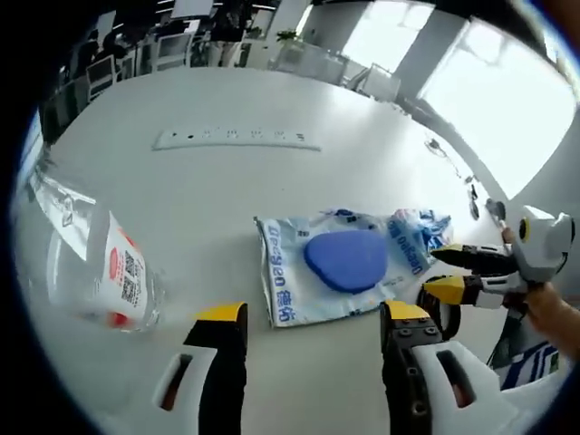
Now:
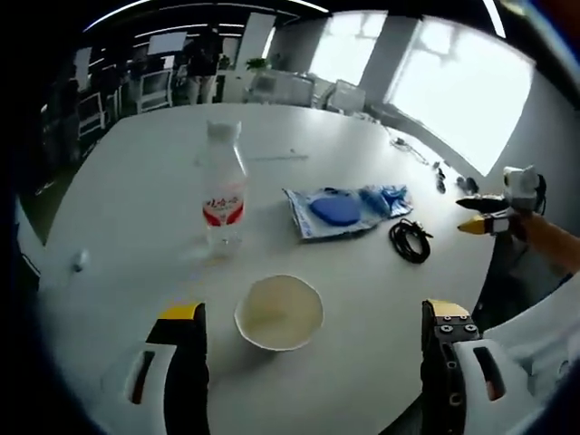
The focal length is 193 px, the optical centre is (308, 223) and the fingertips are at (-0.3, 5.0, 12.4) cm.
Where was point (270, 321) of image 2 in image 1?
out of view
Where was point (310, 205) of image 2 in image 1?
[304, 248]
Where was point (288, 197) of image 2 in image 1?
[263, 235]
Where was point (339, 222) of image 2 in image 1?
[347, 288]
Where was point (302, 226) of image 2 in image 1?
[276, 301]
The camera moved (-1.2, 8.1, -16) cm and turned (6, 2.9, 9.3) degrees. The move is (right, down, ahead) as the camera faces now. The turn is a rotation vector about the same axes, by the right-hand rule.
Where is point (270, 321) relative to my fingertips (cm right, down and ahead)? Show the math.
Same point in image 1: out of view, so can't triangulate
Depth: about 18.2 cm
Right of the camera: about -4.0 cm
Down from the camera: about 10.3 cm
From the fingertips = (right, down, depth) - fingertips = (-4.0, 10.3, 18.2) - (-0.3, 5.0, 12.4) = (-3.7, 5.3, 5.8) cm
If I closed now, would that point be between the fingertips? no
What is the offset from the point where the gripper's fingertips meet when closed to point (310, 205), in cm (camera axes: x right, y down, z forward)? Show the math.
Same point in image 1: (304, 248)
Lens distortion: small
Corrected for the turn = (304, 248) rotated by (-6, -2.9, -9.3) degrees = (300, 270)
Parallax in y = 270 - 205 = 65 px
Pixels from centre = 270 - 223 = 47 px
Depth = (focal length * move down - pixels from centre * move ahead) / parallax = (193 * 8.1 - 47 * (-16)) / 65 = (1563.3 - (-752)) / 65 = 2315.3 / 65 = 35.6 cm
Right of the camera = (x - centre x) * depth / focal length = (310 - 308) * 35.6 / 193 = 0.4 cm
Down from the camera = (y - centre y) * depth / focal length = (205 - 223) * 35.6 / 193 = -3.3 cm
From the fingertips = (right, down, depth) - fingertips = (0.4, -3.3, 35.6) - (-0.3, 5.0, 12.4) = (0.7, -8.3, 23.2) cm
If I closed now, would that point be between the fingertips? no
